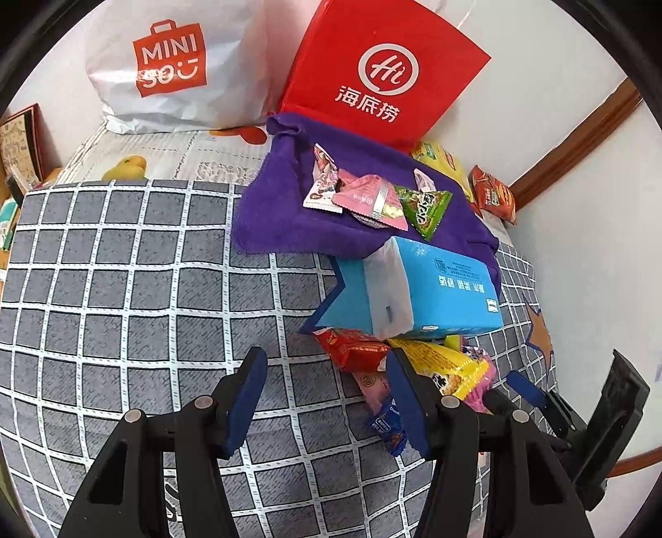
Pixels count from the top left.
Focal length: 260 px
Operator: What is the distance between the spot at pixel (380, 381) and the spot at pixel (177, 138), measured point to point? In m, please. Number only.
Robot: 0.356
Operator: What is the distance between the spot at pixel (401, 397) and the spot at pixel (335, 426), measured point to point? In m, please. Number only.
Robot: 0.110
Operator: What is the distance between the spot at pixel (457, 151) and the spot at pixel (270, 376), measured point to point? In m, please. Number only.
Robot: 0.609
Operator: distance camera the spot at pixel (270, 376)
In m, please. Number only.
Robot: 0.178
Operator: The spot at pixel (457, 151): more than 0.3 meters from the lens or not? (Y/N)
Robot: Y
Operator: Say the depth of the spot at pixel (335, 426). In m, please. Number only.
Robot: 0.177
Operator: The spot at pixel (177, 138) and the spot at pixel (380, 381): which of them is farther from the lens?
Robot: spot at pixel (177, 138)
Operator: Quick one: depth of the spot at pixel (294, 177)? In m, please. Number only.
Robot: 0.227
